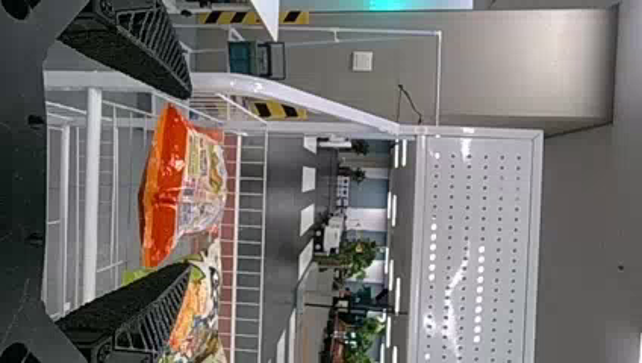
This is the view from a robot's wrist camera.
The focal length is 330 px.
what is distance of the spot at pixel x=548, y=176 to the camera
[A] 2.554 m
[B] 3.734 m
[A] 2.554 m
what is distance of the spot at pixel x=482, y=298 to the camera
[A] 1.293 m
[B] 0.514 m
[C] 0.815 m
[B] 0.514 m
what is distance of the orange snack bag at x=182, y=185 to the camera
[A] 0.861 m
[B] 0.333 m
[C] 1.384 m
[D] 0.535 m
[B] 0.333 m
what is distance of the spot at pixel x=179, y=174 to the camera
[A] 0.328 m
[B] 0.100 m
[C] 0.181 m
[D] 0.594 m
[A] 0.328 m
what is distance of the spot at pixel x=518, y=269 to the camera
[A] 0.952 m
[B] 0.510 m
[B] 0.510 m
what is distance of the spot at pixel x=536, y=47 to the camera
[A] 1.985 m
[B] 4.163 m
[A] 1.985 m
